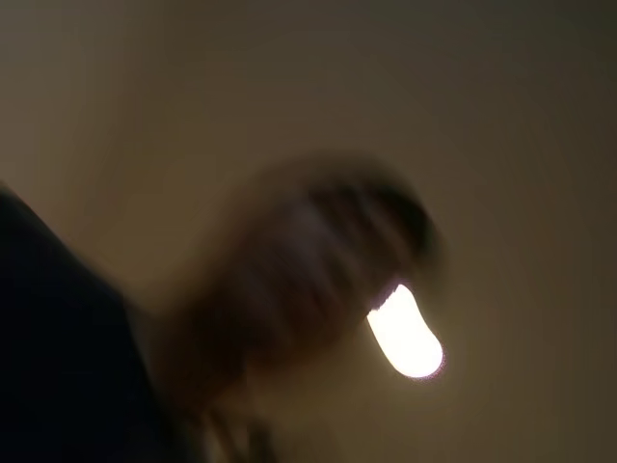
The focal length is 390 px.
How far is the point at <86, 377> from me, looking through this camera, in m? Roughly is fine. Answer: Approximately 0.08 m
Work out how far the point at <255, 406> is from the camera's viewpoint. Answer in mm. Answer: Approximately 93 mm
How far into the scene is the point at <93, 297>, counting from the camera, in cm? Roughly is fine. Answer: Approximately 9 cm
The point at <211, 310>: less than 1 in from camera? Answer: No
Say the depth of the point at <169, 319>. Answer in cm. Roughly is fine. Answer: Approximately 9 cm
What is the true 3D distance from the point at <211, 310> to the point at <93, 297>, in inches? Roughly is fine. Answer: Approximately 1 in
